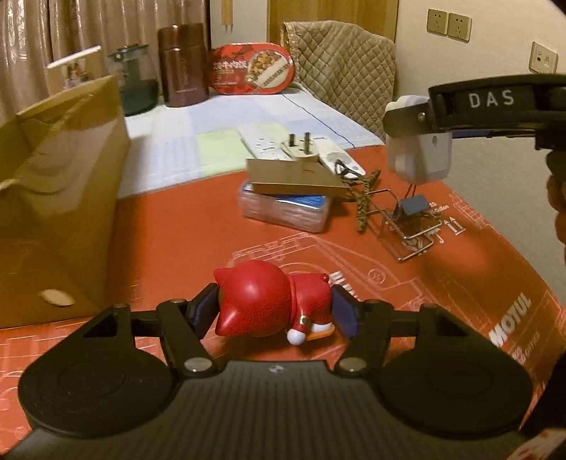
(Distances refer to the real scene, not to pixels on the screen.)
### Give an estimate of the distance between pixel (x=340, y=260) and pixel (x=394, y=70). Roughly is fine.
84 centimetres.

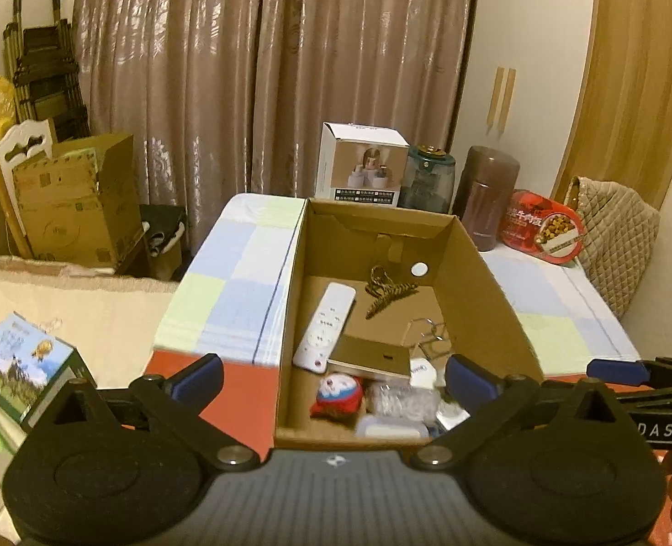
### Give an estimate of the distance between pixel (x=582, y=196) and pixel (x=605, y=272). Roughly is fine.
28 centimetres.

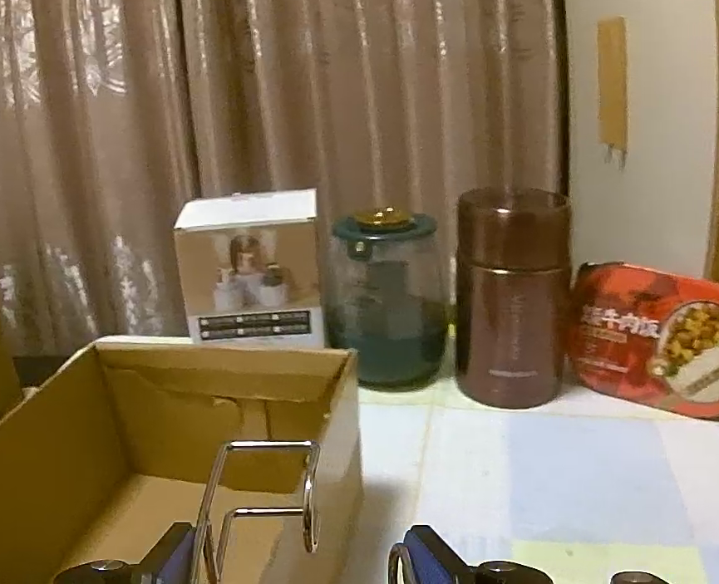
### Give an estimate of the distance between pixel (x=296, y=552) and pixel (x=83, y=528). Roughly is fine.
24 centimetres.

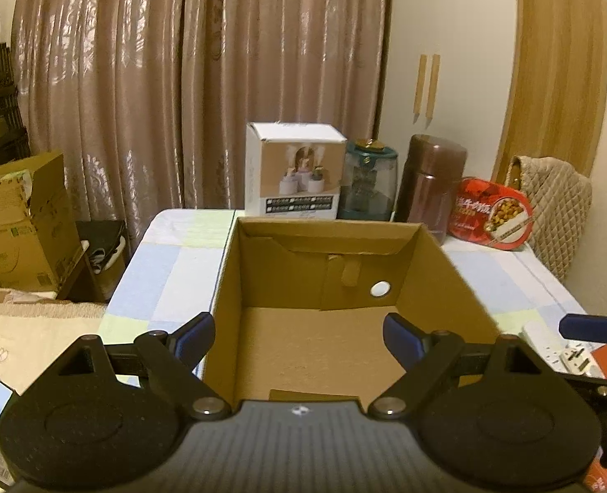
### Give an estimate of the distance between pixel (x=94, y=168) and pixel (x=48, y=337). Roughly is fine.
99 centimetres.

